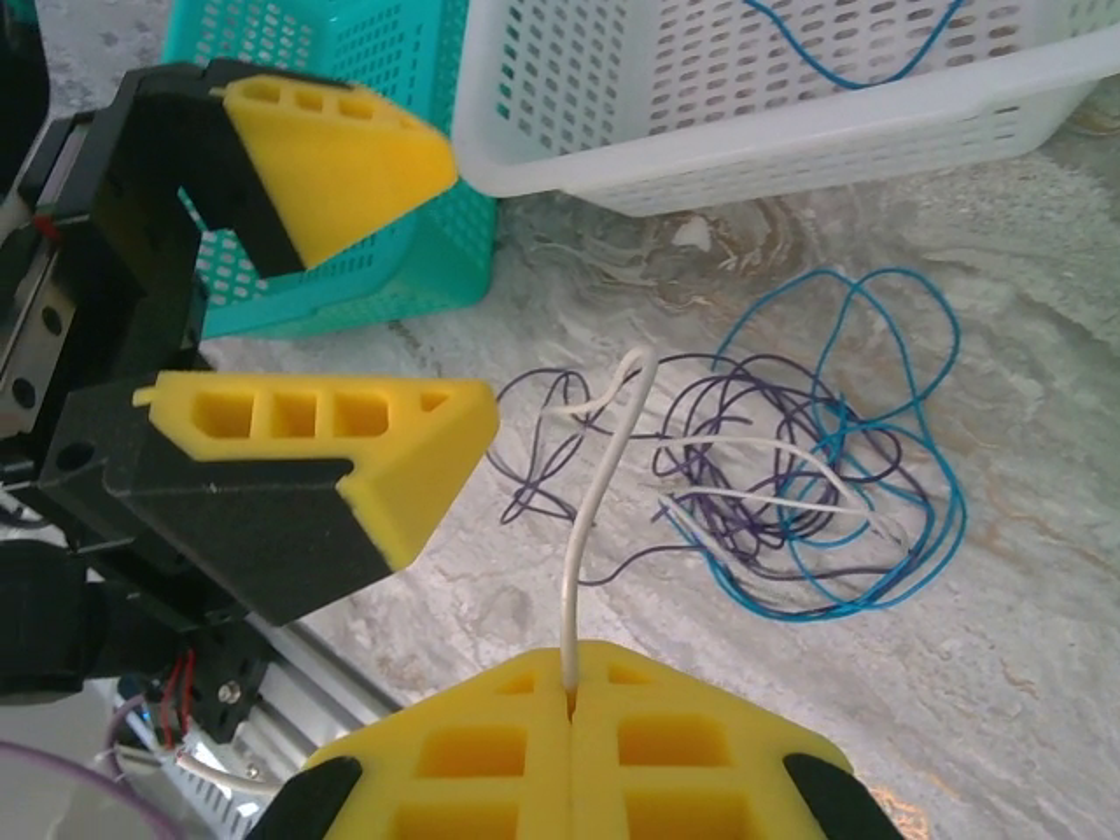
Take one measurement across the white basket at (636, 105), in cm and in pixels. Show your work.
Actual size ≈ 23.4 cm
Opposite edges: (457, 107), (1073, 107)
Apparent size = 1073 − 457 = 616 px
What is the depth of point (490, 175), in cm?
28.4
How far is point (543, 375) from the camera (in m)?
0.378
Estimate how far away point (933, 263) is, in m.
0.288
